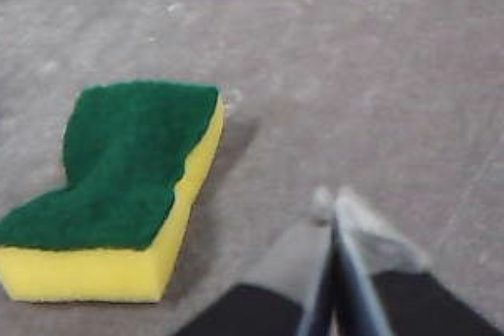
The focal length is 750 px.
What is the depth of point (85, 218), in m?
0.27
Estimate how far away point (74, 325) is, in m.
0.28
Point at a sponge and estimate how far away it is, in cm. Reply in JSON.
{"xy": [98, 238], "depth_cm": 25.9}
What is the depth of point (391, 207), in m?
0.30
